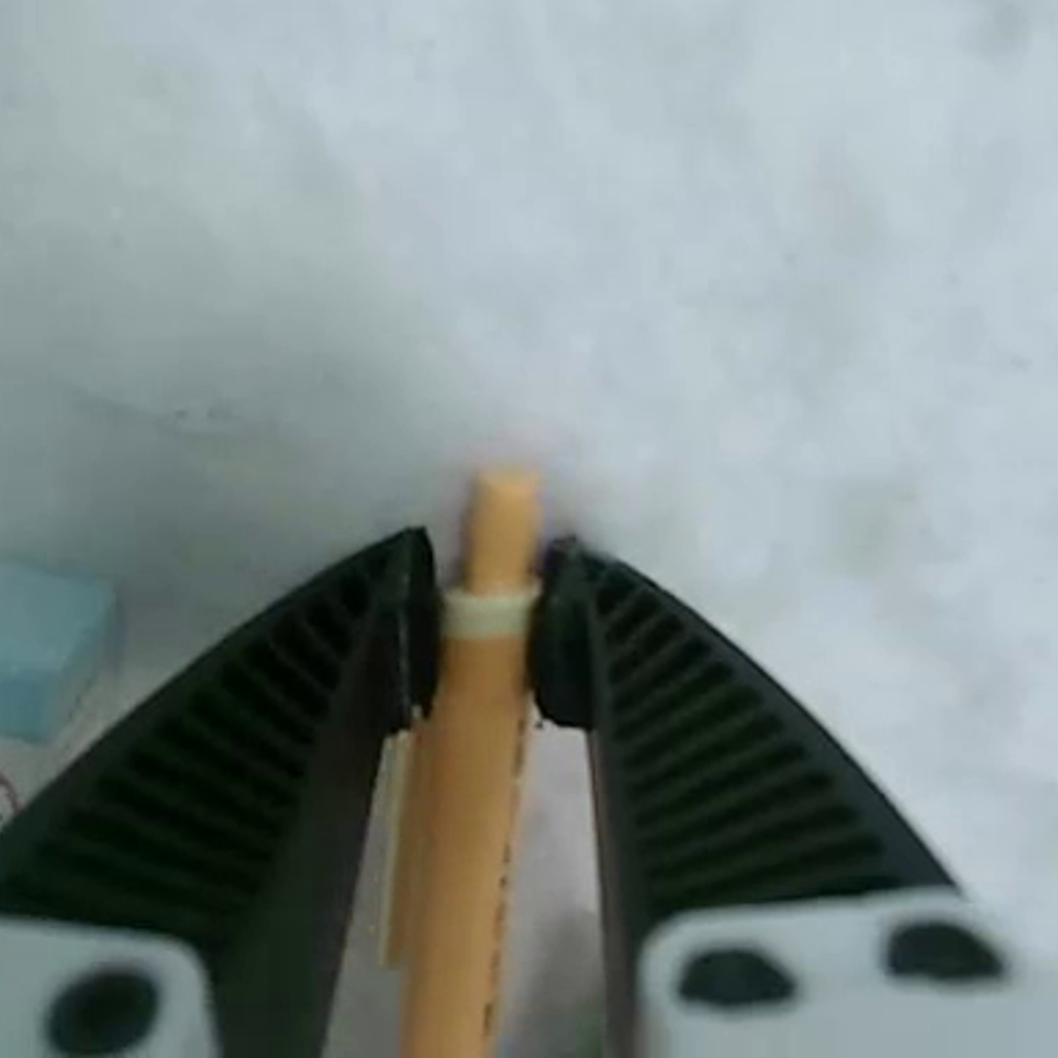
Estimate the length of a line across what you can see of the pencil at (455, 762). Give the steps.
Physical size: about 1.2 cm
Edges: (412, 758), (522, 770)
Size in the image = sqrt((522 - 412)^2 + (770 - 758)^2) = 111 px
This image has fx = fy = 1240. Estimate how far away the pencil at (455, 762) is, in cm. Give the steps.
Depth = focal length * physical size / size in the image = 1240 * 1.2 / 111 = 13.4 cm
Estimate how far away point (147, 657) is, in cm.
14.5
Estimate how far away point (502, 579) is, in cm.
13.6
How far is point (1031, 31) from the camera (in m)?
0.11
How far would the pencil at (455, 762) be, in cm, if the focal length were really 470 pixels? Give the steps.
Depth = focal length * physical size / size in the image = 470 * 1.2 / 111 = 5.1 cm
